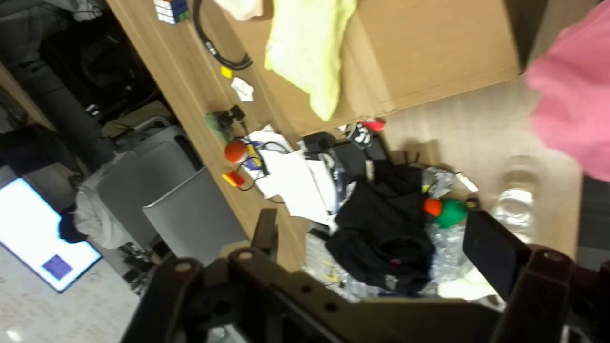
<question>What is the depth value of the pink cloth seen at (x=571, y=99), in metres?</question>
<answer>0.300 metres</answer>
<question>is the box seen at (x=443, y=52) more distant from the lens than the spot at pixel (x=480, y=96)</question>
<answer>no</answer>
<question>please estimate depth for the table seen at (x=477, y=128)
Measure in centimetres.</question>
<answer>72.7 centimetres</answer>
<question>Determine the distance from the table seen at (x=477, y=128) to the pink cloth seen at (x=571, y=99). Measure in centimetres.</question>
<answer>44.7 centimetres</answer>
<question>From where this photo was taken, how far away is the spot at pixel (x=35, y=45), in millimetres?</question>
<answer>2626 millimetres</answer>
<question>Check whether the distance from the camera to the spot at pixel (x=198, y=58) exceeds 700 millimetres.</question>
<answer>yes</answer>
